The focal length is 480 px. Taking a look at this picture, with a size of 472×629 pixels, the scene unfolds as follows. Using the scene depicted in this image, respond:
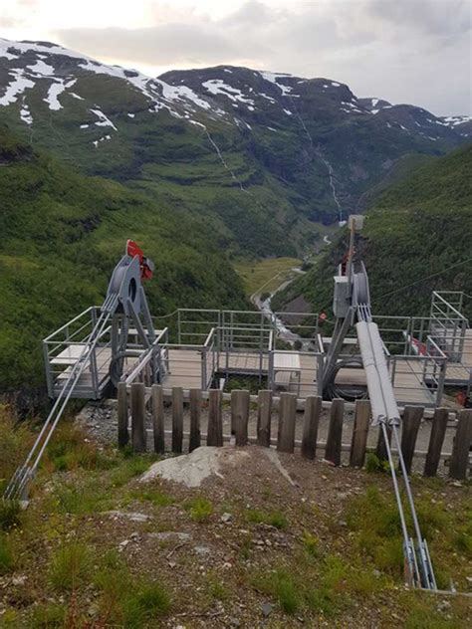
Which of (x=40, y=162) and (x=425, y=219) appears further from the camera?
(x=425, y=219)

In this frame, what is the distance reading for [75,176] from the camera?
149 ft

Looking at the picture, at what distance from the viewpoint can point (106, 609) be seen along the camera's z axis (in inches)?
191

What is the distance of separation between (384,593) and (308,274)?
6992 centimetres

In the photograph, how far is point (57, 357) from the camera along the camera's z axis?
44.4ft

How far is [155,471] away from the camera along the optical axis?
8.73 metres

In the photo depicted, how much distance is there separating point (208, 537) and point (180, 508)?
88 centimetres

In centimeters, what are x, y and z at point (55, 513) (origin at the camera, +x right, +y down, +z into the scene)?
(-260, 285, 694)

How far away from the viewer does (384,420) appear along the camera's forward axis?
7734 millimetres

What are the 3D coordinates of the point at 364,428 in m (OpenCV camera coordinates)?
(2.61, 2.31, 9.79)

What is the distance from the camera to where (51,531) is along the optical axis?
6266 mm

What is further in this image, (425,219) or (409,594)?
(425,219)

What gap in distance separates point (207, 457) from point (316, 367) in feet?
24.9

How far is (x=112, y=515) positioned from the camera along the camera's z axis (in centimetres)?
687

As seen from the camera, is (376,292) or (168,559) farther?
(376,292)

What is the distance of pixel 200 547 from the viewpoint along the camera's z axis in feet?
20.2

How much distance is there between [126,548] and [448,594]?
397cm

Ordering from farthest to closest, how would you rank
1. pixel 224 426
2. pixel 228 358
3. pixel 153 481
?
pixel 228 358 → pixel 224 426 → pixel 153 481

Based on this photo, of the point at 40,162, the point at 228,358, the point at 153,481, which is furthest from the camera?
the point at 40,162

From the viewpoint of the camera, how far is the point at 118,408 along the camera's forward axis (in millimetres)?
11000

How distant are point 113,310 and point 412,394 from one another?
8.84 meters

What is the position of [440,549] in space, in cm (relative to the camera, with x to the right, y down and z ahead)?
(310, 357, 732)

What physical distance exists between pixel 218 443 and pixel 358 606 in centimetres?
544
